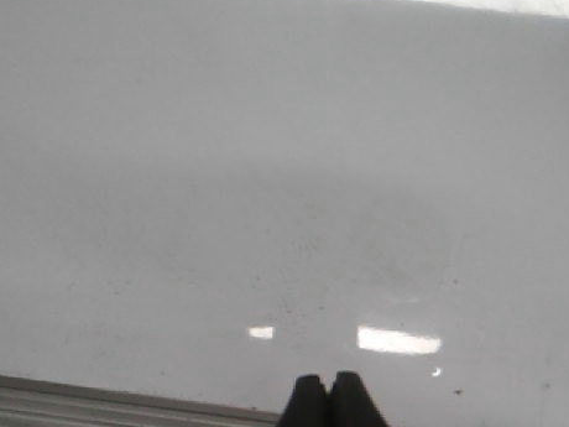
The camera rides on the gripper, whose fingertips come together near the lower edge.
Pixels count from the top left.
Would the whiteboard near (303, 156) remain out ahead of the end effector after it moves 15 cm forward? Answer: no
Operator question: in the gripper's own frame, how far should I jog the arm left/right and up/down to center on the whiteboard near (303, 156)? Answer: left: 0.7 cm, then up: 3.9 cm
